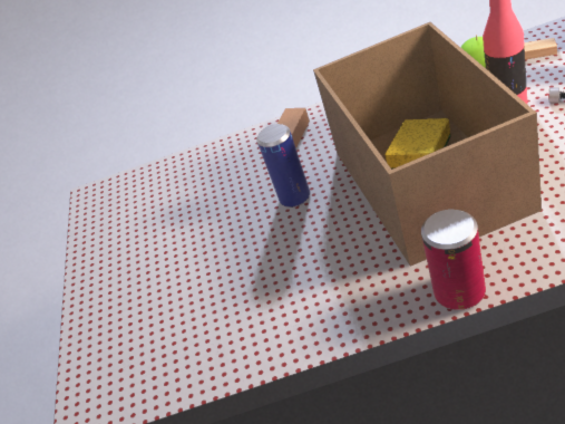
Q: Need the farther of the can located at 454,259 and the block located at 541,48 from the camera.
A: the block
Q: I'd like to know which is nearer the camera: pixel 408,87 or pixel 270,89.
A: pixel 408,87
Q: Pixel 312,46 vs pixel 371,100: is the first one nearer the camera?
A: no
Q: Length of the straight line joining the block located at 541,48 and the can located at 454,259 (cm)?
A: 58.2 centimetres
